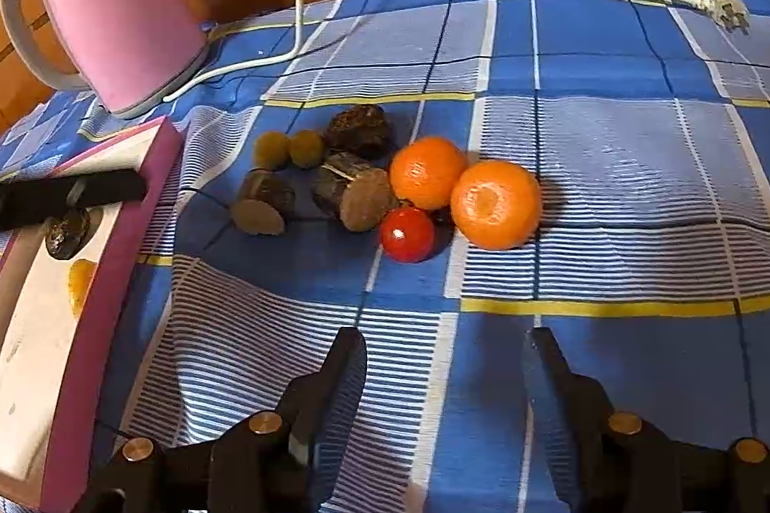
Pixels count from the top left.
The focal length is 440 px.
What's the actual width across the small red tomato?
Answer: 1.0 inches
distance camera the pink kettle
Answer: 12.1 inches
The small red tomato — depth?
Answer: 8.0 inches
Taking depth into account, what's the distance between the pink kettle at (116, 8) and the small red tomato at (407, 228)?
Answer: 15.2 inches
